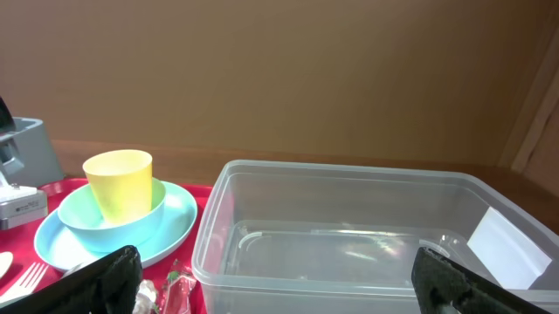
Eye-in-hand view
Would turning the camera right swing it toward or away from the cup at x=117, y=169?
Away from
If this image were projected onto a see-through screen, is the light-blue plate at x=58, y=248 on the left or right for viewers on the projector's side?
Left
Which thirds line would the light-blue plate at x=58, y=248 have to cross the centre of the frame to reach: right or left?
Right
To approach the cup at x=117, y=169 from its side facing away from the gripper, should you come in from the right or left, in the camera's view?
Left
